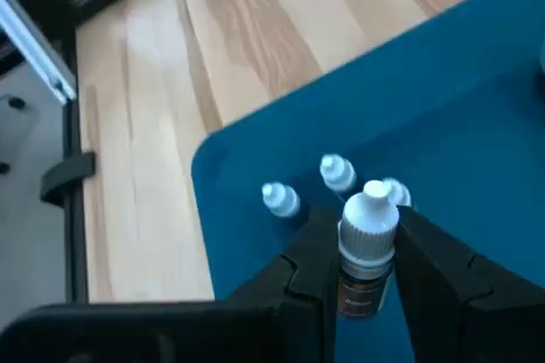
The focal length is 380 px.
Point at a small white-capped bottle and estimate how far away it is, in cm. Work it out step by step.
Pixel: (335, 166)
Edges: (325, 184), (352, 166)
Span in pixels = sqrt((352 - 325)**2 + (184 - 166)**2) = 32 px
Physical span ~ 1.8 cm
Distance = focal length * physical span / span in pixels = 380 * 1.8 / 32 = 21.4 cm
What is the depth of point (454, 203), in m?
0.219
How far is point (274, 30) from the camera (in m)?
0.328
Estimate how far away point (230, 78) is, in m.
0.322
